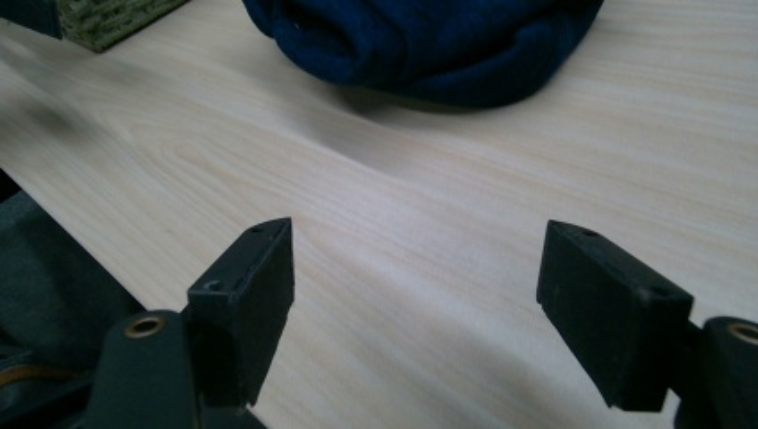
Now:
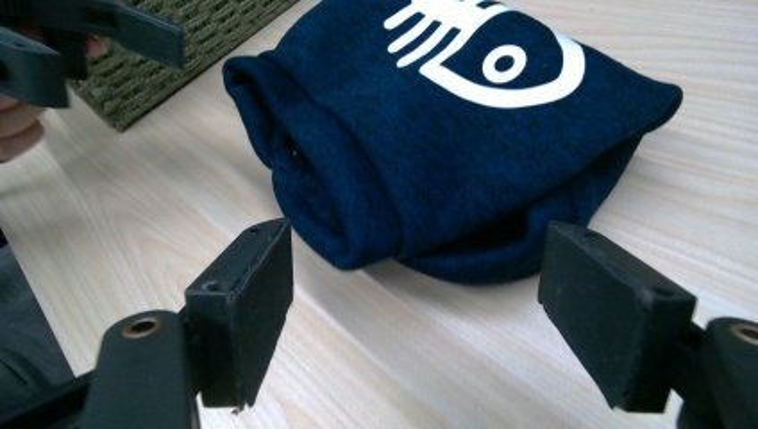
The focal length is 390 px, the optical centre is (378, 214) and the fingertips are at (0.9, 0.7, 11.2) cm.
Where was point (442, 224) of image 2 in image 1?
[441, 40]
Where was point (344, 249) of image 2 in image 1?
[353, 57]
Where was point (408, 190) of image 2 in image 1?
[409, 11]
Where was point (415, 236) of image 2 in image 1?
[418, 47]
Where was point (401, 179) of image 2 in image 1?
[402, 5]
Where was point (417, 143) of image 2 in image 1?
out of view
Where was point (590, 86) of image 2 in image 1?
out of view
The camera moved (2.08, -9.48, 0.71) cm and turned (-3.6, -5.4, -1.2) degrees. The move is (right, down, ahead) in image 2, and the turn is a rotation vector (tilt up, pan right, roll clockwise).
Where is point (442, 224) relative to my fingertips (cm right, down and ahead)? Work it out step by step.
Same point in image 1: (441, 40)
Lens distortion: small
With the camera's turn undone = (441, 40) rotated by (3.6, 5.4, 1.2) degrees = (486, 8)
Shift in y = 8 - 224 = -216 px
Pixels from centre = 8 - 214 = -206 px
Depth = (focal length × move down - pixels from centre × move ahead) / shift = (390 × (-9.48) - (-206) × 0.71) / (-216) = (-3697.2 - (-146.26)) / (-216) = -3550.94 / (-216) = 16.4 cm
Right of the camera = (x - centre x) × depth / focal length = (442 - 378) × 16.4 / 390 = 2.7 cm
Down from the camera = (y - centre y) × depth / focal length = (224 - 214) × 16.4 / 390 = 0.4 cm
From the fingertips = (right, down, depth) - fingertips = (2.7, 0.4, 16.4) - (0.9, 0.7, 11.2) = (1.8, -0.3, 5.2) cm
Between the fingers? no
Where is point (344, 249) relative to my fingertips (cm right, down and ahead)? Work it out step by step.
Same point in image 1: (353, 57)
Lens distortion: small
With the camera's turn undone = (353, 57) rotated by (3.6, 5.4, 1.2) degrees = (393, 28)
Shift in y = 28 - 249 = -221 px
Pixels from centre = 28 - 214 = -186 px
Depth = (focal length × move down - pixels from centre × move ahead) / shift = (390 × (-9.48) - (-186) × 0.71) / (-221) = (-3697.2 - (-132.06)) / (-221) = -3565.14 / (-221) = 16.1 cm
Right of the camera = (x - centre x) × depth / focal length = (344 - 378) × 16.1 / 390 = -1.4 cm
Down from the camera = (y - centre y) × depth / focal length = (249 - 214) × 16.1 / 390 = 1.4 cm
From the fingertips = (right, down, depth) - fingertips = (-1.4, 1.4, 16.1) - (0.9, 0.7, 11.2) = (-2.3, 0.7, 4.9) cm
Between the fingers? no
